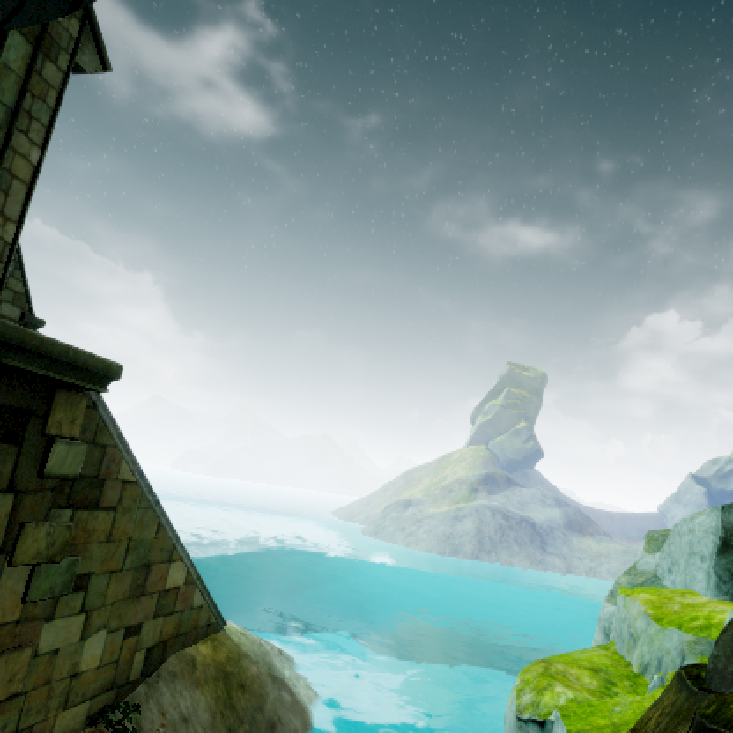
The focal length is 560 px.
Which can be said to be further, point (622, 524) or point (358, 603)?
point (622, 524)

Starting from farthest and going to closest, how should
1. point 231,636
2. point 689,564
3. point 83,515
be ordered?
1. point 231,636
2. point 689,564
3. point 83,515

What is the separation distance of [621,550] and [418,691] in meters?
39.5

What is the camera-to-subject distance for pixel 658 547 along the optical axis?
33.4 feet

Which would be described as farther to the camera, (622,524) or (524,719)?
(622,524)

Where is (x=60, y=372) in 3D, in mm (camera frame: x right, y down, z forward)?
(-2858, 75, 5755)

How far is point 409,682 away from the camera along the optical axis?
13.7 m

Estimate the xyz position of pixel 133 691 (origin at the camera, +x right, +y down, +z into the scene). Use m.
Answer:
(-3.09, 4.40, 7.86)

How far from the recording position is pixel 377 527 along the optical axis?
173ft

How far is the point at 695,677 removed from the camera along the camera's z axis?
3.25m

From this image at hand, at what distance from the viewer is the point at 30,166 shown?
8316 millimetres

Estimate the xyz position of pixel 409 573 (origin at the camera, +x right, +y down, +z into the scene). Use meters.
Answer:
(3.48, 15.67, 41.84)

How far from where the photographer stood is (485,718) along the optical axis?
38.4 feet

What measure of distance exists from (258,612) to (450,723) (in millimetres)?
34396

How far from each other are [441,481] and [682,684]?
221 ft

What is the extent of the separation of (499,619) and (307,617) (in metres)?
12.9

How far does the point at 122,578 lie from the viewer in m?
7.43

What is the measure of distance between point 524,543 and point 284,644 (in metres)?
34.1

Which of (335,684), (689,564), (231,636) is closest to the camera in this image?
(689,564)

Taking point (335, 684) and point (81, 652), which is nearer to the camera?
point (81, 652)

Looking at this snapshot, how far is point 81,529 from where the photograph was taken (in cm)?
669

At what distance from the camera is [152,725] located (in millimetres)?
7671

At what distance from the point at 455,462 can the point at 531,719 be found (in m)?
69.3
